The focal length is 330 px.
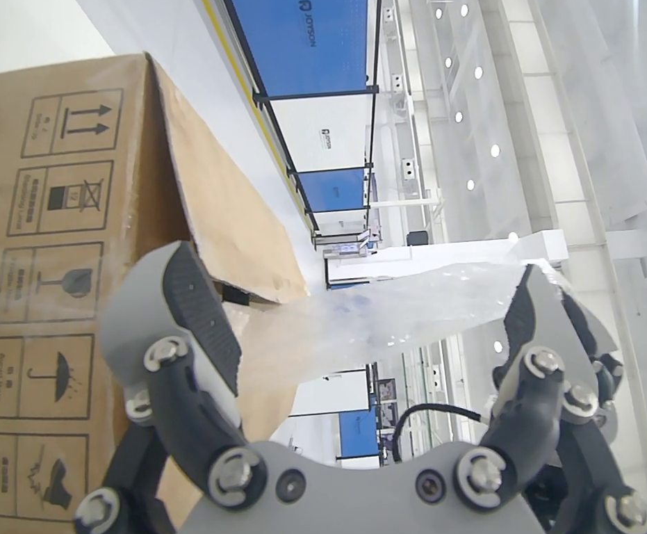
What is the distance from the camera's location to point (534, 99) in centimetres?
503.0

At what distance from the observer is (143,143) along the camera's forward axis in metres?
0.160

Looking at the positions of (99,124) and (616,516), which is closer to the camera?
(616,516)

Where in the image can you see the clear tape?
[411, 311]

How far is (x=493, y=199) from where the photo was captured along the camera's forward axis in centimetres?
626.8

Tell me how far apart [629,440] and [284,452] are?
698.6 centimetres

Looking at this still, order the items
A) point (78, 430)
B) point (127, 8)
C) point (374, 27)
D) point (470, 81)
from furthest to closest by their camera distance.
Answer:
point (470, 81)
point (374, 27)
point (127, 8)
point (78, 430)

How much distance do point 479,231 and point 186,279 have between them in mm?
7685

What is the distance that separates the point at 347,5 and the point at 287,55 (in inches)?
24.24

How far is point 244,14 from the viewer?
2.241 metres

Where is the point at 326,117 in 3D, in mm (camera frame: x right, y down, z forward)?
(26, -1485, 3224)

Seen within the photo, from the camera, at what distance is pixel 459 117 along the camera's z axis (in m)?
6.972

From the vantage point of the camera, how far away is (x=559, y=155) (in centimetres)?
497.8

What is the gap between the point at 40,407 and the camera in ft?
0.455

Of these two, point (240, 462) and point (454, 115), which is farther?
point (454, 115)

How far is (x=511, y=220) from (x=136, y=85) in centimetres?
711.6

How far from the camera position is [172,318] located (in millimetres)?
90

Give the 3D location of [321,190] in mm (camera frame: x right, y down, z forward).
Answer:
(-21, -1082, 4652)
